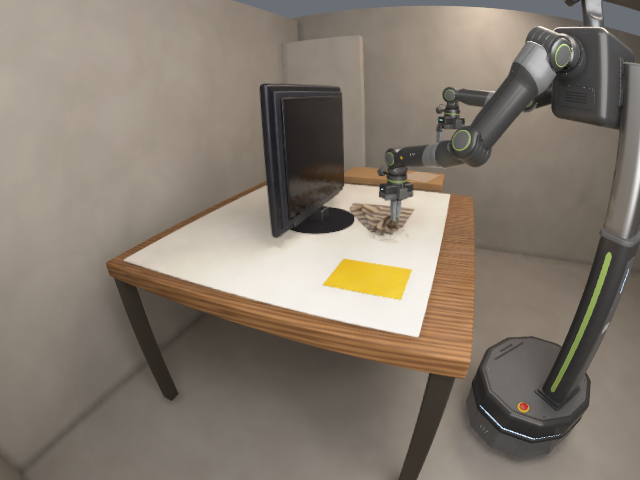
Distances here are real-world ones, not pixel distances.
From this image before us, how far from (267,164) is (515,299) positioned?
6.161 ft

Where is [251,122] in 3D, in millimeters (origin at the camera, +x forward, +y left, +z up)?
(2191, 478, 820)

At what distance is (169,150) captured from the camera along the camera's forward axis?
1577 millimetres

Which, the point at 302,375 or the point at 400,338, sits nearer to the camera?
the point at 400,338

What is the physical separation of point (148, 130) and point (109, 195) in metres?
0.38

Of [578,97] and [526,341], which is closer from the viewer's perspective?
[578,97]

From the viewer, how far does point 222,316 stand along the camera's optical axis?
33.22 inches

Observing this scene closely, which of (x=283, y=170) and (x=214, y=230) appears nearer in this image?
(x=283, y=170)

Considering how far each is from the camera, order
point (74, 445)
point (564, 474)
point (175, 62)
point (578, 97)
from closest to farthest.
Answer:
1. point (578, 97)
2. point (564, 474)
3. point (74, 445)
4. point (175, 62)

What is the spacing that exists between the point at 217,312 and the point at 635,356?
2.23m

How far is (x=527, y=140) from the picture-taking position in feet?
7.07

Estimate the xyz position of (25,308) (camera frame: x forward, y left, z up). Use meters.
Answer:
(0.933, 1.165, -0.271)

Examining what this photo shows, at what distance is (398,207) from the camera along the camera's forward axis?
3.646 ft

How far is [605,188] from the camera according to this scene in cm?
197.7

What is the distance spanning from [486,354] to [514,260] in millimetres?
1557

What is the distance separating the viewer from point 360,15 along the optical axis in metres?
2.28

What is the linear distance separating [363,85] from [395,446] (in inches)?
90.35

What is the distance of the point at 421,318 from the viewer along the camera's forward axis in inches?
28.23

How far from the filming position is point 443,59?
2185mm

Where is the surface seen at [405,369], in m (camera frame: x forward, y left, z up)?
(1.511, -0.419, -0.634)

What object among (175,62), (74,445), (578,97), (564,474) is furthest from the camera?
(175,62)

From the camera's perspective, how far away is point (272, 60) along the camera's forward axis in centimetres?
227.4

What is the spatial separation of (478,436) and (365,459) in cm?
48.0
